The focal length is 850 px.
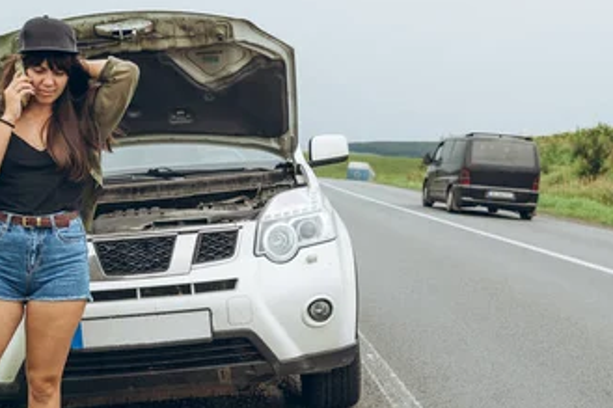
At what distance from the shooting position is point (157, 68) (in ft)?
16.3

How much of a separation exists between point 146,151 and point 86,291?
2.39 meters

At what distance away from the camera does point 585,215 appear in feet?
68.9

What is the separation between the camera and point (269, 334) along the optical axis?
3814 mm

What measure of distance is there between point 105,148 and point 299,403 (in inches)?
79.7

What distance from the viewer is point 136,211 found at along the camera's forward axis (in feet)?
14.8

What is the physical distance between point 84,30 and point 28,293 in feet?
5.89

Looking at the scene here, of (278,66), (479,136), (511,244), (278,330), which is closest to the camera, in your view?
(278,330)

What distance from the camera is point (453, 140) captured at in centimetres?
2054

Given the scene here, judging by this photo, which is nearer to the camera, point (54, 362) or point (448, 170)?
point (54, 362)

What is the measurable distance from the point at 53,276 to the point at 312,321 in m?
1.32

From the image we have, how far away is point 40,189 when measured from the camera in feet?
9.81

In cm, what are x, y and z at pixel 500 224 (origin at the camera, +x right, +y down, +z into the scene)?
(383, 42, 1725)

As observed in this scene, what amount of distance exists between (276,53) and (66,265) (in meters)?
2.17

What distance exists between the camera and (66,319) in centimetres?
308

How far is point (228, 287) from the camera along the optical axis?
3780 millimetres

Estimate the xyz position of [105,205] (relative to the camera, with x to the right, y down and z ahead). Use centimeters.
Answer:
(-108, 1, 455)

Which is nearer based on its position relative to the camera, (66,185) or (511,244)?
(66,185)

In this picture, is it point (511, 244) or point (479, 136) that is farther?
point (479, 136)

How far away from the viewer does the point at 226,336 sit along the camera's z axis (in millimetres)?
3737

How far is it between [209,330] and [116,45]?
1736 millimetres

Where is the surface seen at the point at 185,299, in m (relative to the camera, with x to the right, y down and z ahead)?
(-0.53, 0.41, 3.69)

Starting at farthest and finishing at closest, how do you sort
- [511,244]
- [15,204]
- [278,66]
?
[511,244] > [278,66] > [15,204]
